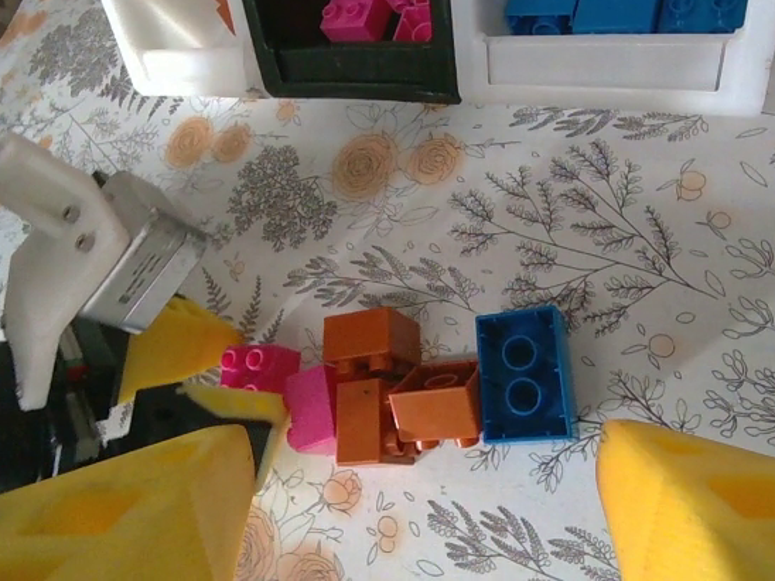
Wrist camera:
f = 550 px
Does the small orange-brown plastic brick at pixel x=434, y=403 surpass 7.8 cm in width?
no
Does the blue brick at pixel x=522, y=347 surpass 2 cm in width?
yes
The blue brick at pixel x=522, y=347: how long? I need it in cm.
4.8
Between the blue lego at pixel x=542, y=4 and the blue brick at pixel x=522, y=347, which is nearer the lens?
blue brick
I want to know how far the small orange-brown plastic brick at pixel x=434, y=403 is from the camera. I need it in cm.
20.0
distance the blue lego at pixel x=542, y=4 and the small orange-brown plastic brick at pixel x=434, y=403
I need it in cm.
17.9
